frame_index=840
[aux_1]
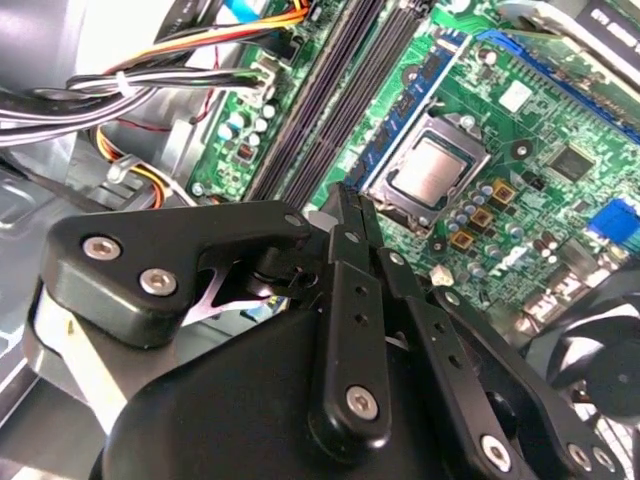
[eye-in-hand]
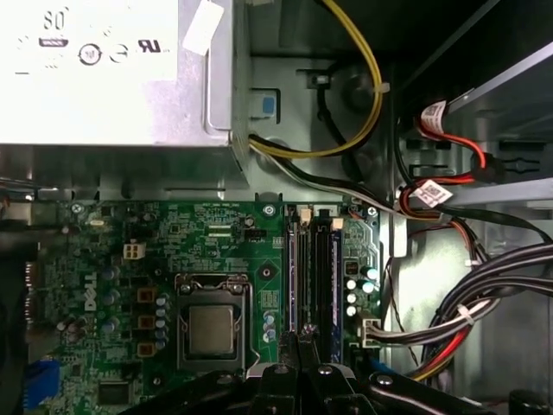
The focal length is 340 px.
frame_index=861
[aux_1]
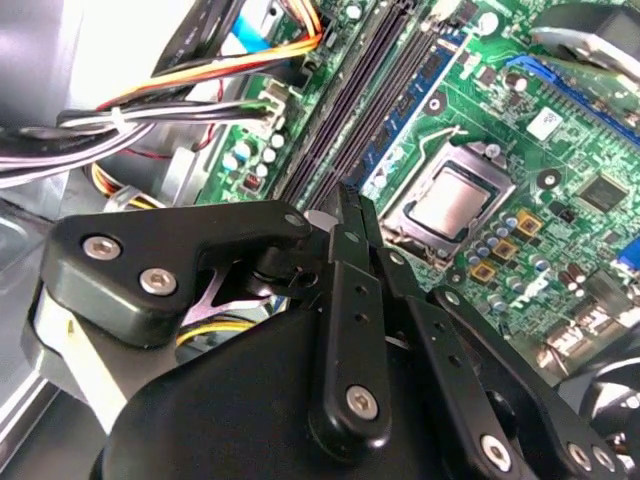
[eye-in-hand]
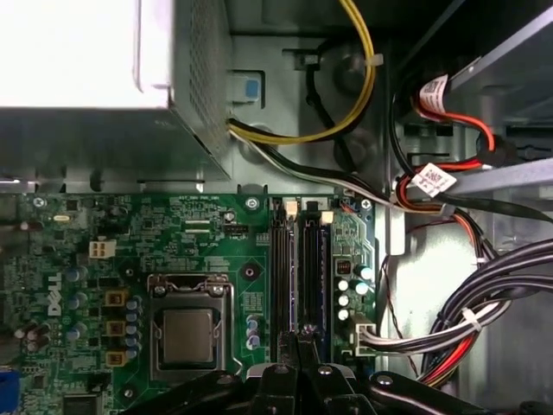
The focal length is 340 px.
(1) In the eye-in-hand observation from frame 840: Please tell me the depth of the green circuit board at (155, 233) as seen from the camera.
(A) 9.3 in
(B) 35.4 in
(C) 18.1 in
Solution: (A)
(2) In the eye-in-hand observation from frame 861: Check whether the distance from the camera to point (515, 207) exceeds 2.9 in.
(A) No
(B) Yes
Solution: (B)
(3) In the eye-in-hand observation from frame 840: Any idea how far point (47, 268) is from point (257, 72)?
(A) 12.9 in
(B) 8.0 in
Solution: (B)
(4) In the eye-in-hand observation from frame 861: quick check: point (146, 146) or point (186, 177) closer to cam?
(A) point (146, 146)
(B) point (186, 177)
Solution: (A)
